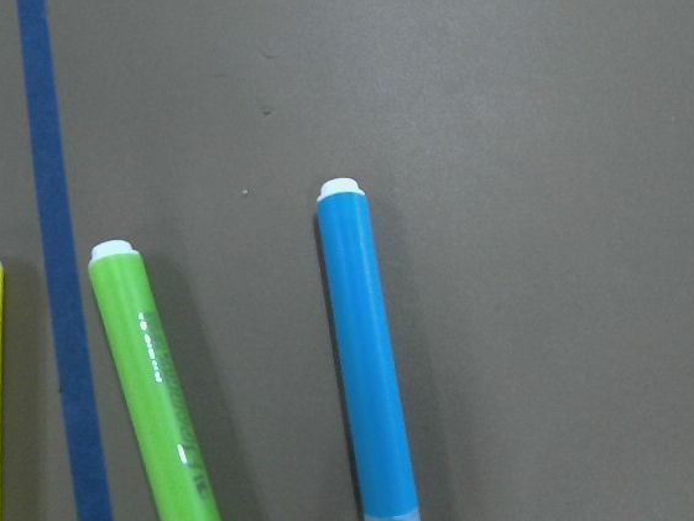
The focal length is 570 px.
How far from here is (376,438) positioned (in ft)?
0.51

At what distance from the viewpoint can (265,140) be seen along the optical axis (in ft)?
0.62

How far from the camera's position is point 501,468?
0.17 meters

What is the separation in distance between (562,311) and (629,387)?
3.0 cm

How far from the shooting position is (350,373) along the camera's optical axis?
160mm

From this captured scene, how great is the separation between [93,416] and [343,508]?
0.08m

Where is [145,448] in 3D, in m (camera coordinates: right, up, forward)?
(-0.055, -0.052, 0.157)

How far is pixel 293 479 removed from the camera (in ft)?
0.55

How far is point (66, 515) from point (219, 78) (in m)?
0.14

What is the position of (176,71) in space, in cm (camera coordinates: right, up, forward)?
(-5.9, 6.5, 19.4)

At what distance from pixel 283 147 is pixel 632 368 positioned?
0.13 meters

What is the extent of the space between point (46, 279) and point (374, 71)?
0.13m

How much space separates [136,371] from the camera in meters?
0.16

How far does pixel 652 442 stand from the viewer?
0.17m

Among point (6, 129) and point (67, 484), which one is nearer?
point (67, 484)

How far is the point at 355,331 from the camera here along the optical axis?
16.1 centimetres

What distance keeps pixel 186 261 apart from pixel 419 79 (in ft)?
0.33

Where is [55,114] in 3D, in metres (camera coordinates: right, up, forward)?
(-0.099, 0.049, 0.190)

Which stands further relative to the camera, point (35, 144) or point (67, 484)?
point (35, 144)

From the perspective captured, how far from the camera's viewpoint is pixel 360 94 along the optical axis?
0.633 feet
